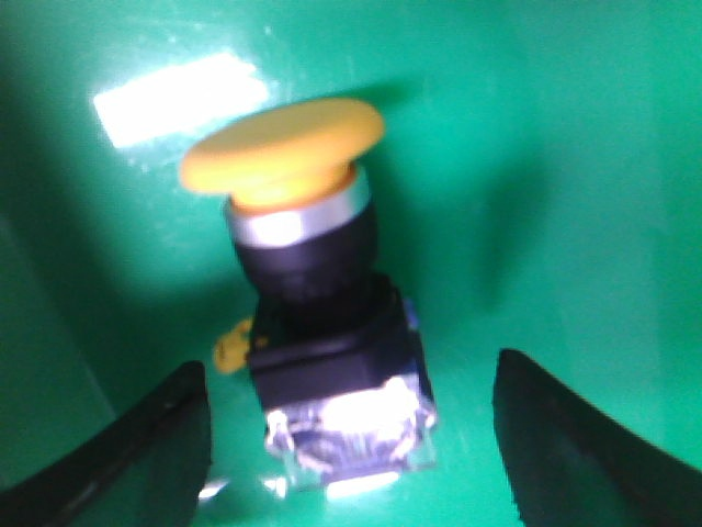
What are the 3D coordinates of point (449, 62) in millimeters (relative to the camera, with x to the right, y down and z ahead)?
(23, -42, 121)

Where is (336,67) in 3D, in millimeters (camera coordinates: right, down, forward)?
(-3, -41, 121)

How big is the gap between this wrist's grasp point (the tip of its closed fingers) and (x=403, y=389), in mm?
10

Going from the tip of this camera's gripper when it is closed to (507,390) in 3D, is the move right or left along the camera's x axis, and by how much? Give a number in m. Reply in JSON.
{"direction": "right", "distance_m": 0.029}

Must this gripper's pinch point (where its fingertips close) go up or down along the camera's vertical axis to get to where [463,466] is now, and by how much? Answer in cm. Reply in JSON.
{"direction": "down", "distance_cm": 3.1}

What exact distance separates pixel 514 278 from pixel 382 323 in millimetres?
46

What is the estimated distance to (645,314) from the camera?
145 millimetres

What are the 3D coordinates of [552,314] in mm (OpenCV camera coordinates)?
(54, 17, 144)

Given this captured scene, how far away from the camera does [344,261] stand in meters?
0.10

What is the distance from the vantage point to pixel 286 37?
0.12m

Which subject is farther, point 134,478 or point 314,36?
point 314,36

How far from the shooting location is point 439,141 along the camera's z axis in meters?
0.13

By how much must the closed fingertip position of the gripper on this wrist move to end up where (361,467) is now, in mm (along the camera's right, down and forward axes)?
(0, 15, 2)

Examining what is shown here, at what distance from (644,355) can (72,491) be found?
0.14 metres

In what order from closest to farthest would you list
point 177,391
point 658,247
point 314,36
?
point 177,391, point 314,36, point 658,247

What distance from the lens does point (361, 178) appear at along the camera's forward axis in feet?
0.35

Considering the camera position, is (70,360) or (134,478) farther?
(70,360)

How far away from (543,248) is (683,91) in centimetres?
4.7

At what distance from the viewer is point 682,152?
0.428 ft

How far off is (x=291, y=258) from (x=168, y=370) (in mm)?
66

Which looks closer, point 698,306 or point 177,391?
point 177,391

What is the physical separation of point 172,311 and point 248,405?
3.5cm

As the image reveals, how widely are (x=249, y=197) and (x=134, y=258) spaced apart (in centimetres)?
5.0

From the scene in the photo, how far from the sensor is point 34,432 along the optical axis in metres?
0.13

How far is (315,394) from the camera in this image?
11.1cm

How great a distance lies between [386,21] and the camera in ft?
0.39

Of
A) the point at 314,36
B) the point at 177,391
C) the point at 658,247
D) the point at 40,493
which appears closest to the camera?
the point at 40,493
